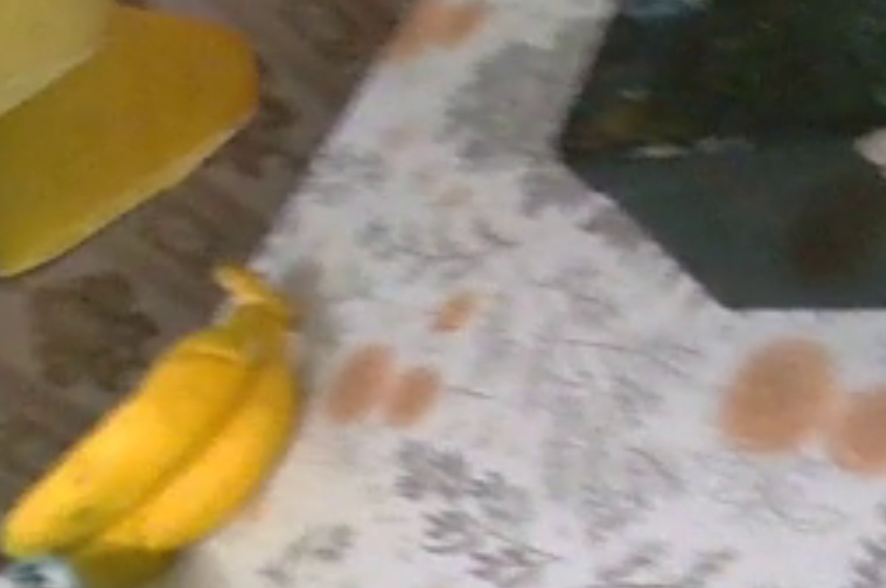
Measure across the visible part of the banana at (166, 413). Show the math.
Physical span ≈ 15.2 cm
Endpoints: (43, 555), (273, 290)
Span in the image = sqrt((273 - 43)^2 + (555 - 290)^2) = 351 px
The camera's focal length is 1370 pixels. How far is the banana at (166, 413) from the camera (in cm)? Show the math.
Distance = focal length * physical span / span in the image = 1370 * 15.2 / 351 = 59.3 cm
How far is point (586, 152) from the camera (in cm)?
39.1
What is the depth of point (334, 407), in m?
0.578
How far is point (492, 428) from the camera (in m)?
0.503
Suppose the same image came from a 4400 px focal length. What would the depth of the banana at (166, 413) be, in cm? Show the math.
Distance = focal length * physical span / span in the image = 4400 * 15.2 / 351 = 190.5 cm
